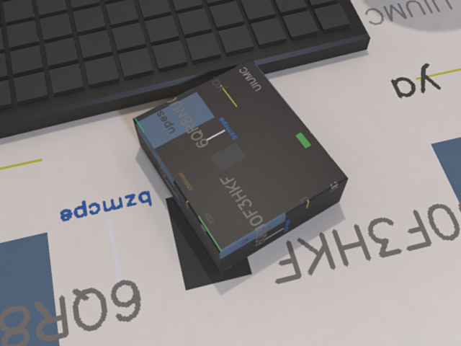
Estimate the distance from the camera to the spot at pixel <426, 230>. About 28.0 cm.
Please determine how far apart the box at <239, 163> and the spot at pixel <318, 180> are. They're about 3.7 cm apart.
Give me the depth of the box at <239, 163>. It's 26.7 cm away.
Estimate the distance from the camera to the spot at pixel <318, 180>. That's 26.3 cm.
